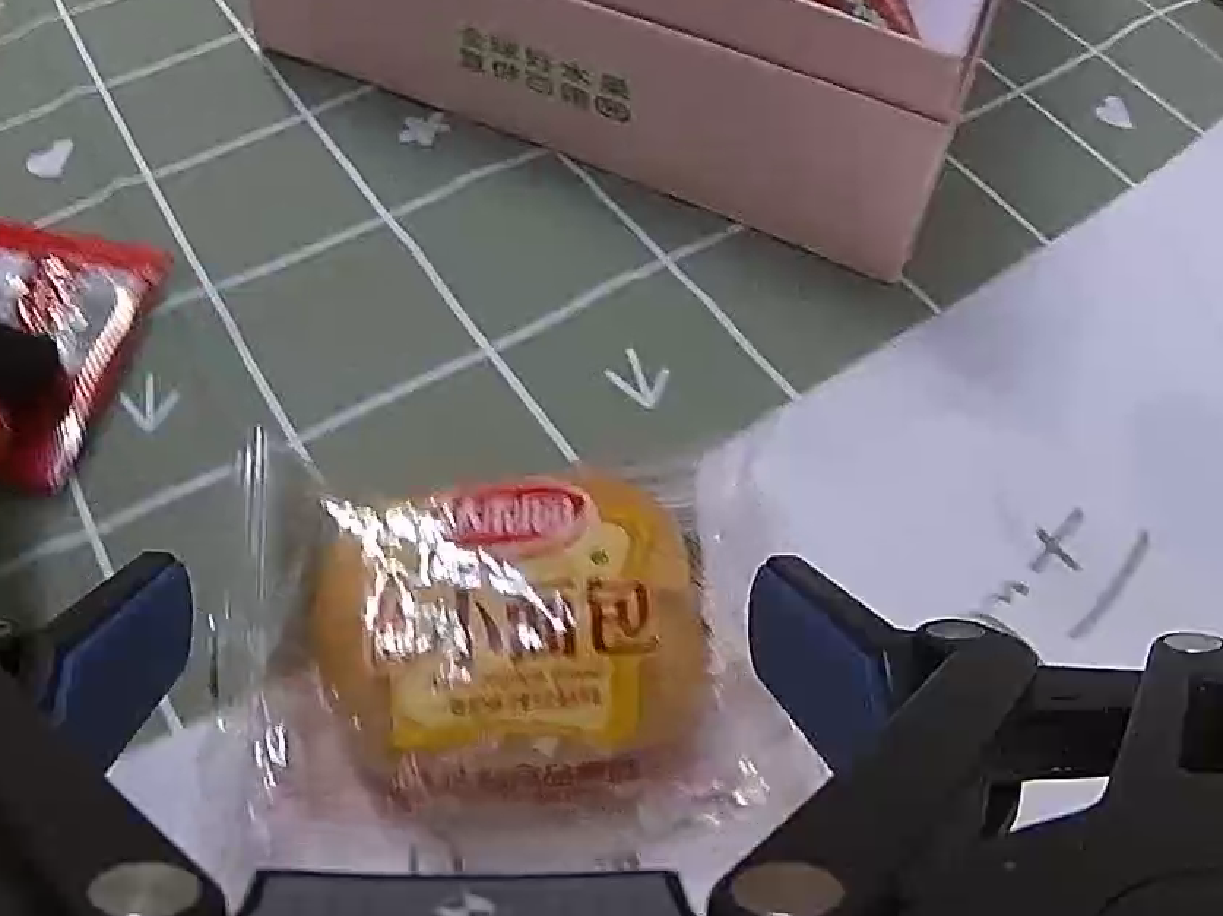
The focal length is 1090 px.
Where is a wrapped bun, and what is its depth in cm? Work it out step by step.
Pixel: (507, 644)
Endpoints: (311, 659), (702, 618)
Span in pixels = √((702 - 311)² + (659 - 618)²) = 393 px
Actual span ≈ 6.6 cm
Depth = focal length × actual span / span in pixels = 1090 × 6.6 / 393 = 18.3 cm
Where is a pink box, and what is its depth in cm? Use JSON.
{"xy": [602, 60], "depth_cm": 25.8}
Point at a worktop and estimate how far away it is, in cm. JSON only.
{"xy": [1114, 382], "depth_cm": 23.3}
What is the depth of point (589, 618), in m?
0.17
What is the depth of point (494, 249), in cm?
26.8
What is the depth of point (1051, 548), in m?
0.21
